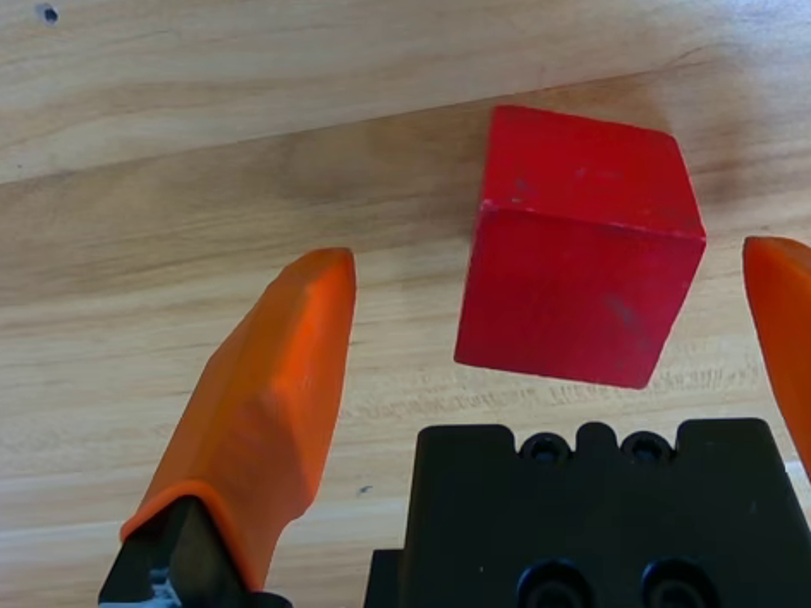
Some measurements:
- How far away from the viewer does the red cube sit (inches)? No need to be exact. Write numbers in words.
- five inches
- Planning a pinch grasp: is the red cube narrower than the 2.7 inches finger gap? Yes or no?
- yes
